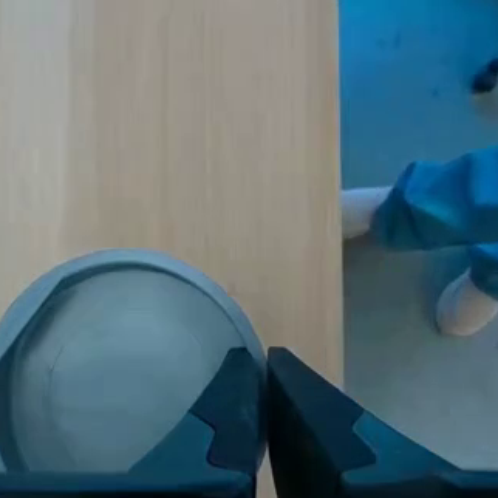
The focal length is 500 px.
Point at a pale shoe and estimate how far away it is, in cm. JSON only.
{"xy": [467, 303], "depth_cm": 109.0}
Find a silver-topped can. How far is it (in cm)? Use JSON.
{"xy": [113, 364], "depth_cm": 11.6}
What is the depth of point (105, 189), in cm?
19.6
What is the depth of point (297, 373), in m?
0.090
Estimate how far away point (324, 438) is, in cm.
6.6
